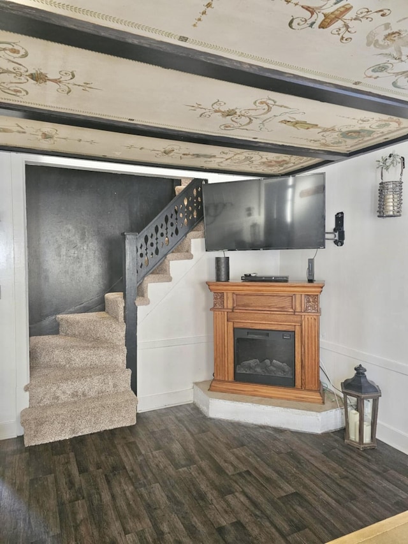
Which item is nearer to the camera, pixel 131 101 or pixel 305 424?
pixel 131 101

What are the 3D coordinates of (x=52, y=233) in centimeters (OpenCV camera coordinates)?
(-180, -46, 430)

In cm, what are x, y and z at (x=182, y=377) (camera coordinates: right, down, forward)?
(-24, 121, 412)

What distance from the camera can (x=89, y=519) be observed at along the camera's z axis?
89.2 inches

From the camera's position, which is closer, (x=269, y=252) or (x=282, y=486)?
(x=282, y=486)

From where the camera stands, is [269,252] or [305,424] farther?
[269,252]

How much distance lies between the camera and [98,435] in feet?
11.1

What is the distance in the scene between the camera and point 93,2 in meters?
1.32

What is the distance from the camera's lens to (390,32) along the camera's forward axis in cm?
152

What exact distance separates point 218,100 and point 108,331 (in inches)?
103

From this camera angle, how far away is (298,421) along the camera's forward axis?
3.41m

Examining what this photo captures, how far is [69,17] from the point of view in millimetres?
1409

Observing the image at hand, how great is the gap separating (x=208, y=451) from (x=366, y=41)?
9.87 ft

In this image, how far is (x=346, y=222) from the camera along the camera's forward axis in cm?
363

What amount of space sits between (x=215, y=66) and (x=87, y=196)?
315 cm

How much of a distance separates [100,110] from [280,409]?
9.76ft

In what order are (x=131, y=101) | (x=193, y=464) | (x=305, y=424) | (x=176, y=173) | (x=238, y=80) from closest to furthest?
(x=238, y=80) → (x=131, y=101) → (x=193, y=464) → (x=305, y=424) → (x=176, y=173)

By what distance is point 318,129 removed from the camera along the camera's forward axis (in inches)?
108

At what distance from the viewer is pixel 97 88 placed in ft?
6.65

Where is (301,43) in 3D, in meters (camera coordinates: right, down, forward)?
(0.43, -1.00, 1.57)

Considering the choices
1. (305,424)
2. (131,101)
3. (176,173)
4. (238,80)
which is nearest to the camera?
(238,80)

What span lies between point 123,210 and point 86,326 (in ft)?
5.22

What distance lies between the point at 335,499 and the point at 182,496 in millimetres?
1031
